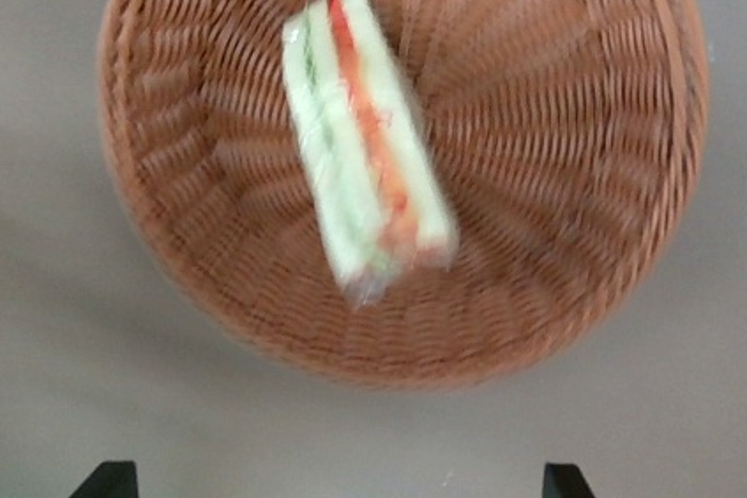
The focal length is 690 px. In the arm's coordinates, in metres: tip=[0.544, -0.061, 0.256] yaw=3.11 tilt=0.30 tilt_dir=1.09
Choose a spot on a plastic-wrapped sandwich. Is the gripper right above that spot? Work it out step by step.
Plastic-wrapped sandwich: pixel (385, 221)
Spot straight below the gripper: (404, 257)
Gap right in the image ≈ -0.007 m
Gap up in the image ≈ 0.014 m
Image right, in the arm's axes = (cos(yaw), sin(yaw)) = (cos(3.11), sin(3.11)) = (-1.000, 0.032)
Image up, in the arm's axes = (-sin(yaw), cos(yaw)) = (-0.032, -1.000)
Move = gap right * image right + gap up * image up = -0.007 * (-1.000, 0.032) + 0.014 * (-0.032, -1.000) = (0.007, -0.014) m
New position = tip + move = (0.544, -0.061) + (0.007, -0.014) = (0.551, -0.075) m
Length of the move = sqrt(0.007^2 + (-0.014)^2) = 0.016 m
Lined up (within 0.02 m)? 0.016 < 0.02, so yes
